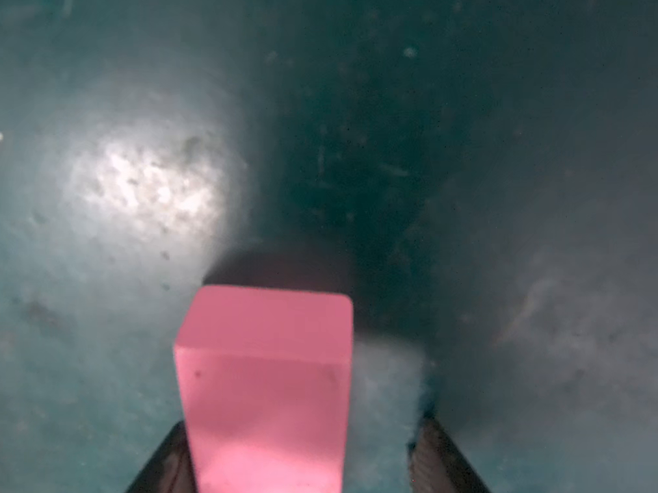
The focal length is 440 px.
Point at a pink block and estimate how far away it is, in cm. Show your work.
Position in the image: (264, 344)
Opposite edges: (186, 421), (346, 433)
Size in pixels = √((346 − 186)² + (433 − 421)²) = 160 px
True size ≈ 2.8 cm
Distance = focal length × true size / size in pixels = 440 × 2.8 / 160 = 7.7 cm
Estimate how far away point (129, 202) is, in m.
0.080
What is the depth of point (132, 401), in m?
0.105
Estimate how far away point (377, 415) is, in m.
0.097
